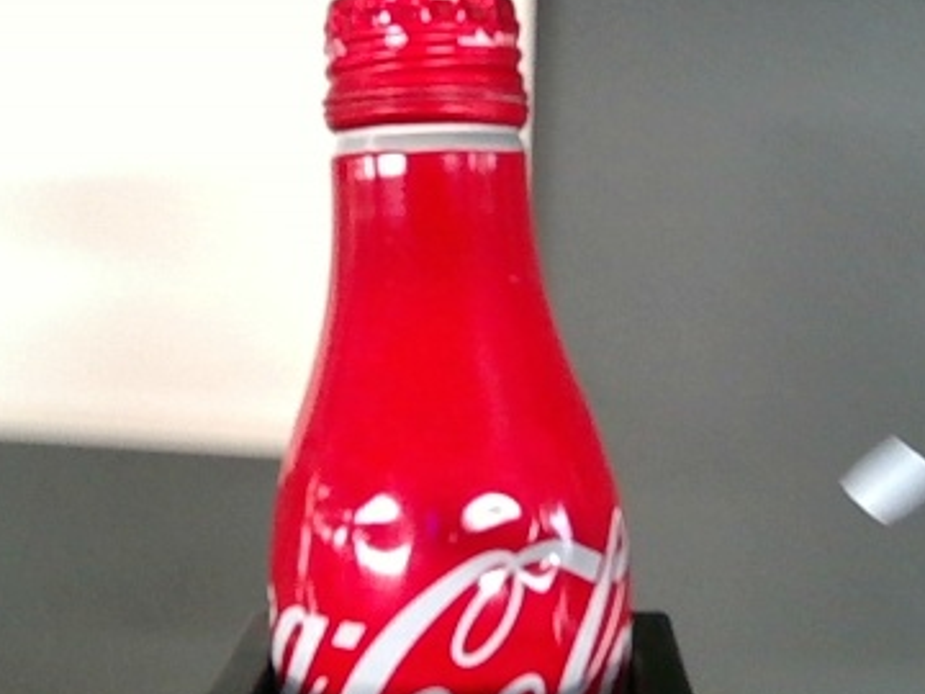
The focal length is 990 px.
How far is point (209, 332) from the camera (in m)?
0.363
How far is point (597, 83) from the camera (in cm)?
33.1
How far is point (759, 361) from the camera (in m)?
0.355
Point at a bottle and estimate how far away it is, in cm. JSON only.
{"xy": [450, 551], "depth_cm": 12.3}
